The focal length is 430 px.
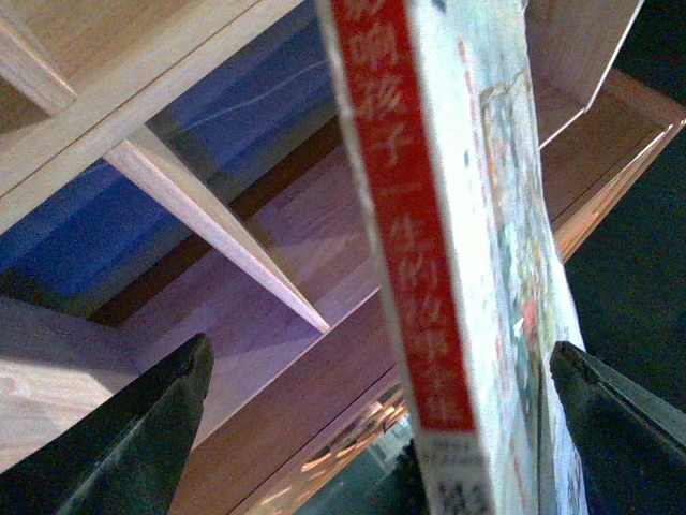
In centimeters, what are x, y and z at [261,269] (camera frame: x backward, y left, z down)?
(-44.9, 8.6, 0.7)

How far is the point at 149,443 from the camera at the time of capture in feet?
0.246

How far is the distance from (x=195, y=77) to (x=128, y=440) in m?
0.227

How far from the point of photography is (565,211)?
35.34 inches

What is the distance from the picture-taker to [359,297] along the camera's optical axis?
0.765 metres

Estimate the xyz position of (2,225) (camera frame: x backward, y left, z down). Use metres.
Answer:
(-0.231, 0.186, -0.020)

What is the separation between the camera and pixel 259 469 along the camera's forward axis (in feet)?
2.678

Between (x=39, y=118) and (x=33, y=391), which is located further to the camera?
(x=33, y=391)

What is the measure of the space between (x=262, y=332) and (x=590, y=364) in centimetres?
70.7

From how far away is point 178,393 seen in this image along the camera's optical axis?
0.274ft

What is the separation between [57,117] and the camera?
212 mm

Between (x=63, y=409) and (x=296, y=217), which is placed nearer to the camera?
(x=63, y=409)

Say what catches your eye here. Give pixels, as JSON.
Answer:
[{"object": "paperback", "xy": [429, 269]}, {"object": "shelf", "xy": [269, 247]}]

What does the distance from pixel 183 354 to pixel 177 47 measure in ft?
0.661

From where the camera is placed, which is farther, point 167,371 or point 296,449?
point 296,449

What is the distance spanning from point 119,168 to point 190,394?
0.214 meters

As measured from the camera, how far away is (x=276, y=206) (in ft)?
2.847

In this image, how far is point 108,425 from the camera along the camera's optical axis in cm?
6.9
